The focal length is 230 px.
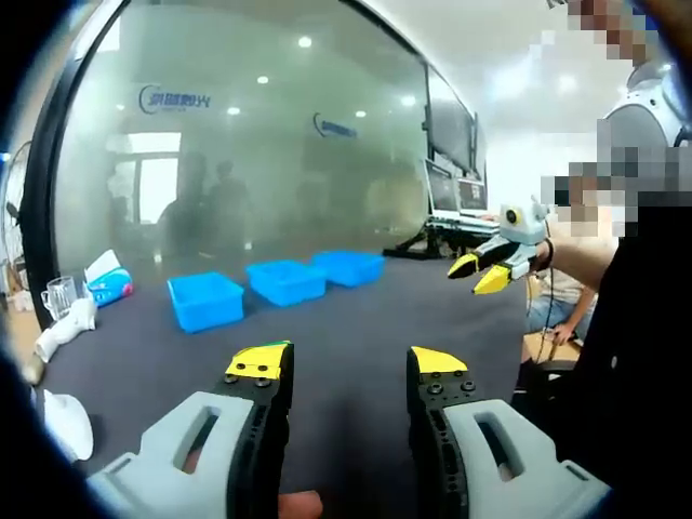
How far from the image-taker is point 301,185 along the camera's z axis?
0.774 m

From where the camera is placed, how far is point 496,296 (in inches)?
16.43

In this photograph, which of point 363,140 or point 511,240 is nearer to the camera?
point 511,240

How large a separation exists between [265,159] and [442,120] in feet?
2.265

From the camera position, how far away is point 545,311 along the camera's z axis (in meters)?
0.771

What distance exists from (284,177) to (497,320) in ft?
2.370

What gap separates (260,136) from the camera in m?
0.627

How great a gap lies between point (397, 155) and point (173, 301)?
3.989 ft

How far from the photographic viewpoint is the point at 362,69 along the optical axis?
35.54 inches

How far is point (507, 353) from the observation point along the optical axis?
0.224 m

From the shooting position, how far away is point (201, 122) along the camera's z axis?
0.477m

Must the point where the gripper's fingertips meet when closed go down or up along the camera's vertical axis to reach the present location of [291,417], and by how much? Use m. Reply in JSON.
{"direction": "down", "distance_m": 0.093}

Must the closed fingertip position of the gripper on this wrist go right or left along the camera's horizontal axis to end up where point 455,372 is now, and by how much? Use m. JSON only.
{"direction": "right", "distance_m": 0.044}

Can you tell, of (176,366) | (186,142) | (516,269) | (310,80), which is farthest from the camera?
(310,80)

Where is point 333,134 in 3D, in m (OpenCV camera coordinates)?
(-0.081, -0.471, 0.846)

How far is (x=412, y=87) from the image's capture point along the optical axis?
1.249 m

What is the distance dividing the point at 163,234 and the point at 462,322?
712 millimetres

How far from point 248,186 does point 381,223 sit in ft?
2.243

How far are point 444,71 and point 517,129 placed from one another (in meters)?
1.119

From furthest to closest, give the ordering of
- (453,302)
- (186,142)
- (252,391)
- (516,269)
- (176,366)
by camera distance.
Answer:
(186,142)
(453,302)
(516,269)
(176,366)
(252,391)

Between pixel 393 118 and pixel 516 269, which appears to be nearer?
pixel 516 269

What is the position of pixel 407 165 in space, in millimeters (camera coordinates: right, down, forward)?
(315, -499, 1263)

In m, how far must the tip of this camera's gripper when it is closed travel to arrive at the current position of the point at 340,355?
0.153

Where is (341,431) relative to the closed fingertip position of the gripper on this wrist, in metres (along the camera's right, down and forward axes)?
(-0.007, 0.095, 0.018)

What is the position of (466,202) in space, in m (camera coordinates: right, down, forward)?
(0.760, -0.323, 1.388)

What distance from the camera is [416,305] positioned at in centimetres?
40.6

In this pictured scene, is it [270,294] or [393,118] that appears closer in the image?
[270,294]
